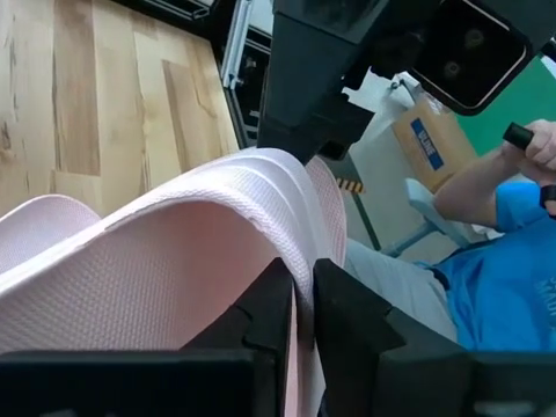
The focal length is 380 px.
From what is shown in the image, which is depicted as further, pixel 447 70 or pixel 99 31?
pixel 99 31

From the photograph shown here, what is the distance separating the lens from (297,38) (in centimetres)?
14.4

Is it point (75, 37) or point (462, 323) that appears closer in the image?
point (75, 37)

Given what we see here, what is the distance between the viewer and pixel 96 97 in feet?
1.38

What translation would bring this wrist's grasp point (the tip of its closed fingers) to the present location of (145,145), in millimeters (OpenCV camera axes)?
(-160, -92, 316)

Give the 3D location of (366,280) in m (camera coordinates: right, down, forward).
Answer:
(0.191, 0.157, 0.813)

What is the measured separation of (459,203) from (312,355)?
824 mm

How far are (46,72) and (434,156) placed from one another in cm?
266.4

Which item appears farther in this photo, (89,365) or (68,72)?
(68,72)

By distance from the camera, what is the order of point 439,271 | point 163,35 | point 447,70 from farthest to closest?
point 439,271 > point 163,35 > point 447,70

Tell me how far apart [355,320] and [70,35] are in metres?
0.52

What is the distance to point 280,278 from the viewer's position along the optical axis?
0.09 m

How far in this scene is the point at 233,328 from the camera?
0.07 metres

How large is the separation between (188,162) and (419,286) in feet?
2.07

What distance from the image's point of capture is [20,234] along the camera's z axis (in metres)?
0.27

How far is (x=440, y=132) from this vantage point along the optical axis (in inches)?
105.82

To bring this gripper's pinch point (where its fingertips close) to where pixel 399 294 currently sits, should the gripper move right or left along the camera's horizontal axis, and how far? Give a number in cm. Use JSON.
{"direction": "right", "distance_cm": 25.3}

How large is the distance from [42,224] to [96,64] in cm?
25.3

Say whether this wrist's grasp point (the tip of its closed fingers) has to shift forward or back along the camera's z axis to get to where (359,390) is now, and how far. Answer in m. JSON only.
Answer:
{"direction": "back", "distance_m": 0.044}

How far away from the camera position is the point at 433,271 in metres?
0.92

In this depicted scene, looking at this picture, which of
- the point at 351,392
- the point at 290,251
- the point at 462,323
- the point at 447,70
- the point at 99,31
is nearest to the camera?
the point at 351,392

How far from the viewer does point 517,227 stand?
0.83 m

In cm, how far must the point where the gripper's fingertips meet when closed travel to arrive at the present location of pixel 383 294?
74.3

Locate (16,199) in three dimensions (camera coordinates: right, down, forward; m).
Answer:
(-0.220, -0.007, 0.311)

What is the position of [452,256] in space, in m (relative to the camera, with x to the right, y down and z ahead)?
(0.425, 0.118, 0.917)

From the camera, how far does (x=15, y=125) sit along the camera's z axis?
345 millimetres

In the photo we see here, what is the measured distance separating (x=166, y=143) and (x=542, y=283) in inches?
30.79
